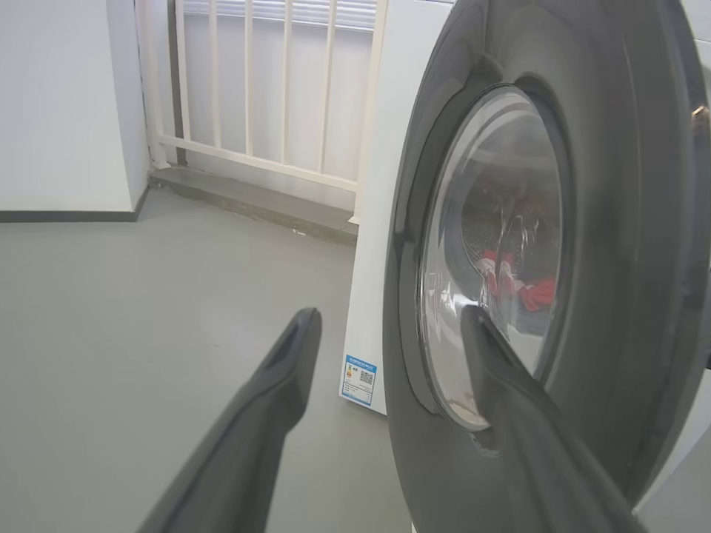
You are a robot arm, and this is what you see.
**Question:** From the camera, how far is point [304, 178]?
**Answer:** 1.56 metres

**Question:** How far into the scene is point [217, 149], counting from the camera?
**Answer:** 1.64 metres

**Question:** Looking at this photo, what's the depth of point [313, 33]?
**Answer:** 1.29 metres

